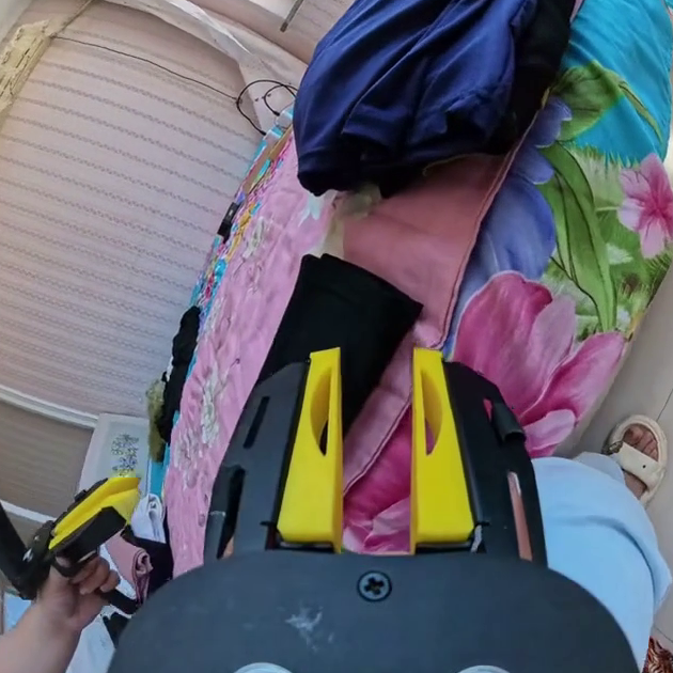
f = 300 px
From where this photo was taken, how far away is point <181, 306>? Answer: 210.8 centimeters
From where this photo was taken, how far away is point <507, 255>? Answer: 15.9 centimeters
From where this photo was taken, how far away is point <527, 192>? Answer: 15.1 centimeters
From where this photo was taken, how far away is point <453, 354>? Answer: 17.6 centimeters
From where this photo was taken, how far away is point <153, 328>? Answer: 206.7 centimeters
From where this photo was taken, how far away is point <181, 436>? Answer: 89.0 centimeters
